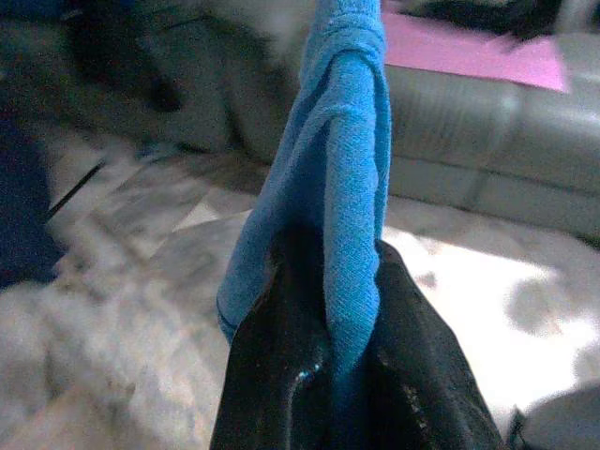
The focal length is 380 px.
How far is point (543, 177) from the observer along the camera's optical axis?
3.144 ft

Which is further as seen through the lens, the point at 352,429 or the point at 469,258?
the point at 469,258

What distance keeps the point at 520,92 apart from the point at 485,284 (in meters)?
0.494

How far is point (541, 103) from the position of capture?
86.0 centimetres

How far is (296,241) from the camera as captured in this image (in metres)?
0.085

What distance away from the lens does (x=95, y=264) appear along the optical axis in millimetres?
1078

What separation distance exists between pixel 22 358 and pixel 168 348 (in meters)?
0.352

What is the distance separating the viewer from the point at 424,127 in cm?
91.9

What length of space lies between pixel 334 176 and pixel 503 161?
3.354 ft

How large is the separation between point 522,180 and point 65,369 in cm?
123.8

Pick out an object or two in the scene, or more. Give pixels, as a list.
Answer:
- pink sheet (470, 55)

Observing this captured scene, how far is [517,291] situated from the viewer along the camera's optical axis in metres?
1.011

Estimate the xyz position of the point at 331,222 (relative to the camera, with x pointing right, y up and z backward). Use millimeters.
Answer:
(5, 1, -65)

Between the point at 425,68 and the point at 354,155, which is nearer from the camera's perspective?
the point at 354,155

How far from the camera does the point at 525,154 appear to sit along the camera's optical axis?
0.913 metres

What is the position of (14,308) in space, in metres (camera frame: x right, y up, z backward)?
(-0.759, -0.217, -1.000)

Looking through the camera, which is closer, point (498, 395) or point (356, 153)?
point (356, 153)

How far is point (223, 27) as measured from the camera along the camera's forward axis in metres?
0.922
